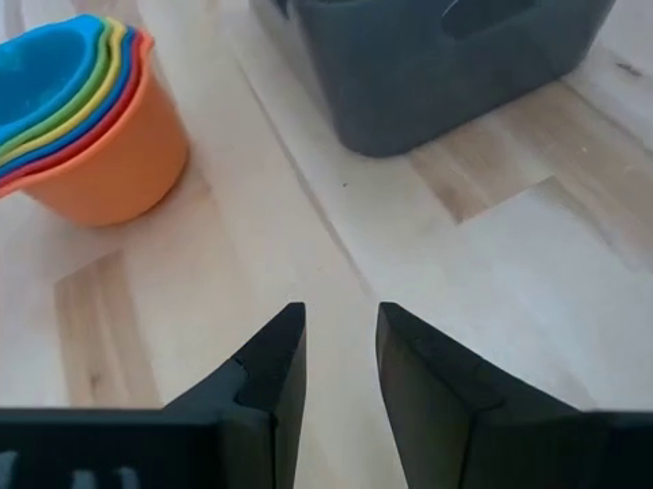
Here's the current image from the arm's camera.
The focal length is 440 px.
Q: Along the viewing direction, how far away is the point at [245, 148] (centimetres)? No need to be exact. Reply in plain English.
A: Seen from the camera, the point at [245, 148] lies at a depth of 22 cm.
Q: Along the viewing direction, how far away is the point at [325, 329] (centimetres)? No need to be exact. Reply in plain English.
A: Seen from the camera, the point at [325, 329] lies at a depth of 17 cm.
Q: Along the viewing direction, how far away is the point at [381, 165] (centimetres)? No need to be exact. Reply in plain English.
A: Seen from the camera, the point at [381, 165] lies at a depth of 20 cm.
